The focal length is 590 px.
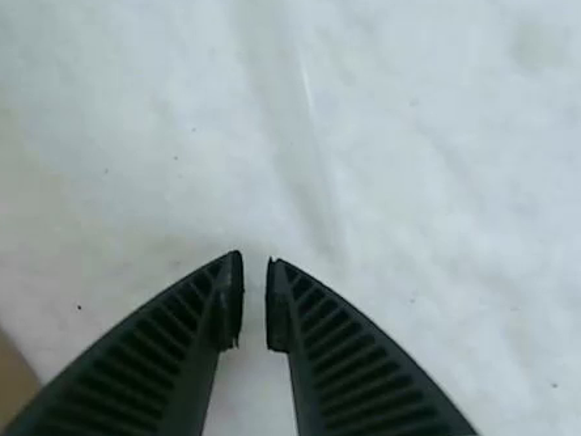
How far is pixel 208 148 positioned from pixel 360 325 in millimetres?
53

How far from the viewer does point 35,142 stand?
13.7cm

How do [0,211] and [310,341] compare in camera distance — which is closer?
[310,341]

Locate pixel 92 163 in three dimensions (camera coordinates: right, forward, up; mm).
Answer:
(-46, 137, 13)

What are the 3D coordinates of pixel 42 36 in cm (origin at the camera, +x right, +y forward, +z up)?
(-5.6, 13.1, 4.1)

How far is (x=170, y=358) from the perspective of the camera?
0.102 m

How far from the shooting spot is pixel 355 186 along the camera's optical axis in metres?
0.132

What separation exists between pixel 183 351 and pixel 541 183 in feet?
0.265

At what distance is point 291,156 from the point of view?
0.132m

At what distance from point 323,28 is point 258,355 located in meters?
0.077

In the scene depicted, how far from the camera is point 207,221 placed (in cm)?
13.8

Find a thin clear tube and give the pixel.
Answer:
[291, 58]

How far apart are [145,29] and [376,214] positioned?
0.213 ft

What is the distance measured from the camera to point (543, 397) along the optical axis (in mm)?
139

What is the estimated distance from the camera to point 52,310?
147mm

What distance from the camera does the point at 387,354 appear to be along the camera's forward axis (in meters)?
0.103
